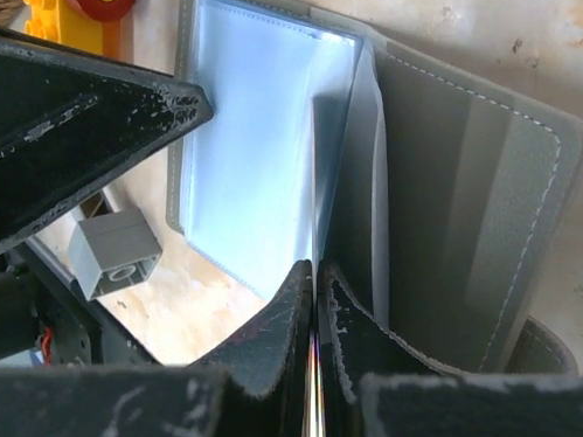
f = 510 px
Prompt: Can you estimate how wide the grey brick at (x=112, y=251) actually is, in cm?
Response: 4.5 cm

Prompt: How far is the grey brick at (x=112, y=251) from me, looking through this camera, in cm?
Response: 24.3 cm

